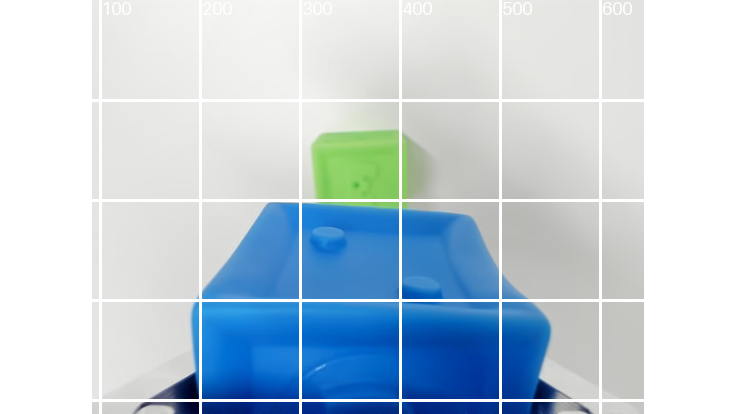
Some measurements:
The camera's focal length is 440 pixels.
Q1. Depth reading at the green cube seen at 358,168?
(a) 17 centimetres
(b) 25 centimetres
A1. b

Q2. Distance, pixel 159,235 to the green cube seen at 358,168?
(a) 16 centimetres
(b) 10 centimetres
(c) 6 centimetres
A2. a

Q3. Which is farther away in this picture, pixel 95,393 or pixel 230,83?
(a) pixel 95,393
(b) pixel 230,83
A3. a

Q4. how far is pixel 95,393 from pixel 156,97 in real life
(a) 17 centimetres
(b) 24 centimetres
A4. b

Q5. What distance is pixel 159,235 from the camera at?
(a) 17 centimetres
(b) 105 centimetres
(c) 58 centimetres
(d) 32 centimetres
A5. d

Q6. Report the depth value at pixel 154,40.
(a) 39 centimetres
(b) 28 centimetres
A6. b

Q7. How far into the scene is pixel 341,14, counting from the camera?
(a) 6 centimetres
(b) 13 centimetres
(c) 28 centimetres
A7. c

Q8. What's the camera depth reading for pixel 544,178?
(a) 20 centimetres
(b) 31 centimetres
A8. b

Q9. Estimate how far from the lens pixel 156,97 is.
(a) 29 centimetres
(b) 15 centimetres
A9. a

